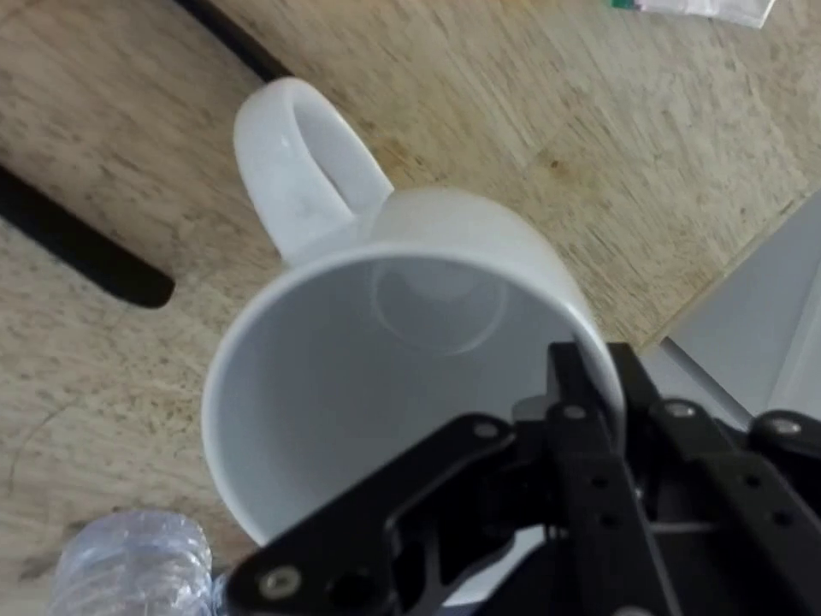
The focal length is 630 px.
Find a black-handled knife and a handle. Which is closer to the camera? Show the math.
Black-handled knife: at (56, 229), depth ≈ 21.0 cm
Handle: at (319, 186), depth ≈ 15.9 cm
Depths: 15.9 < 21.0
Closer: handle
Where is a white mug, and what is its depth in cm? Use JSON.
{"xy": [391, 339], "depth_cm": 24.1}
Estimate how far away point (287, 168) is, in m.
0.159
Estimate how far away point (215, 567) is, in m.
0.330
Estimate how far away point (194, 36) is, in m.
0.198
